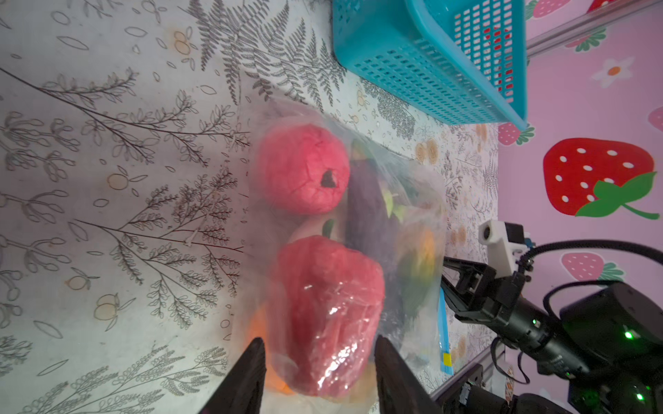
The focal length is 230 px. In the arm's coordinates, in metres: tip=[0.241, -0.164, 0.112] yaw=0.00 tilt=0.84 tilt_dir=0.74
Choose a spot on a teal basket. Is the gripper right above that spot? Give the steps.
Teal basket: pixel (440, 52)
Going straight down, the gripper lands at: (229, 296)
Offset right in the picture ~ 0.116 m
Offset up in the picture ~ 0.172 m
Picture right, in the arm's axes = (cos(yaw), sin(yaw)) = (cos(0.00), sin(0.00)) = (1.000, 0.000)
Picture up, in the arm's axes = (-sin(yaw), cos(yaw)) = (0.000, 1.000)
Move = offset right * picture right + offset up * picture up = 0.116 * (1.000, 0.000) + 0.172 * (0.000, 1.000) = (0.116, 0.172) m
Goal = tip + move = (0.241, -0.164) + (0.116, 0.172) = (0.357, 0.008) m
Length of the move = sqrt(0.116**2 + 0.172**2) = 0.207 m
Lined up (within 0.02 m)? 0.207 >= 0.02, so no
